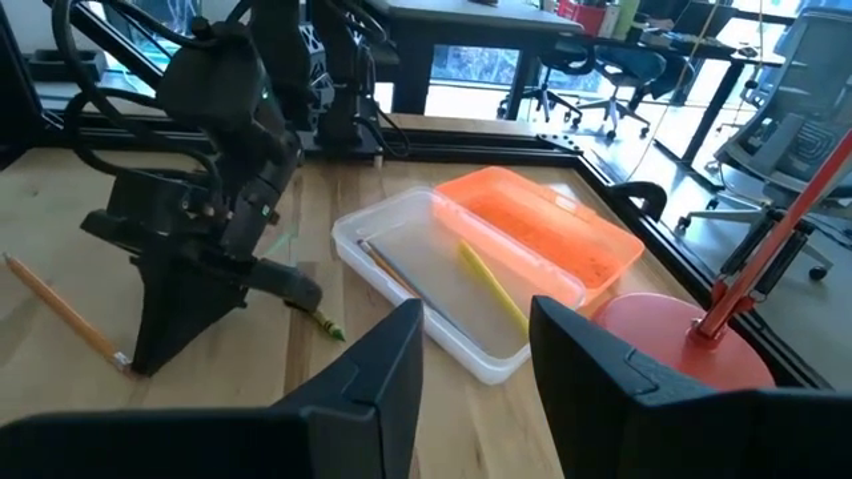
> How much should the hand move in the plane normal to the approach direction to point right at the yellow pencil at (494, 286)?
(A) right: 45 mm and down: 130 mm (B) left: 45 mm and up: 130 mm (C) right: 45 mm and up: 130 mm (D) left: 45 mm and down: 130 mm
A
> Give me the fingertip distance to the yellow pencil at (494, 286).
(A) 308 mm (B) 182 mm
A
